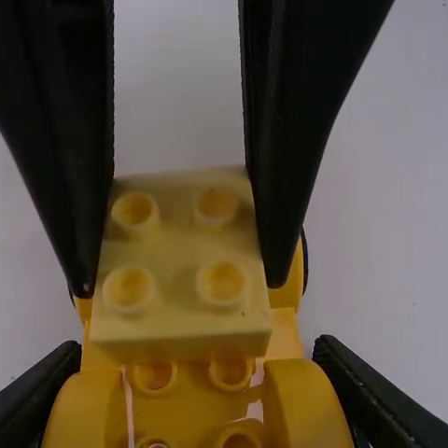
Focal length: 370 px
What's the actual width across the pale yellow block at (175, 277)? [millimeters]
32 mm or so.

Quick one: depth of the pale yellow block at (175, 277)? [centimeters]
The depth is 6.9 cm.

